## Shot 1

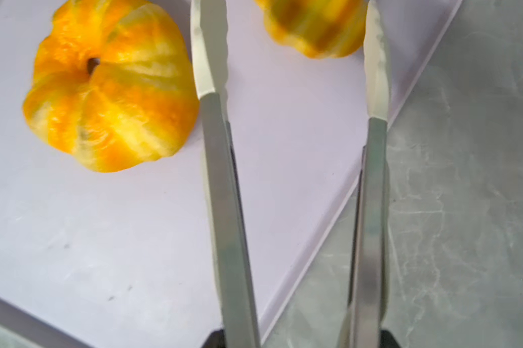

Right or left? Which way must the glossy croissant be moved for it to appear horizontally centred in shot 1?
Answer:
right
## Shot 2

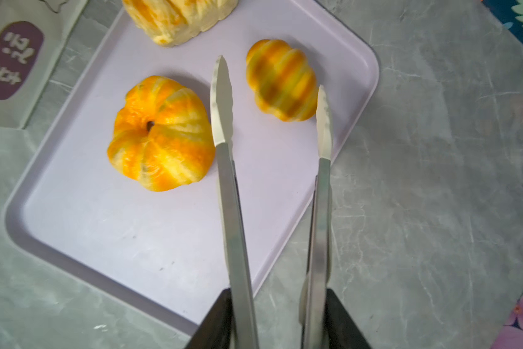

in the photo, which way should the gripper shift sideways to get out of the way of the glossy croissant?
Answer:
right
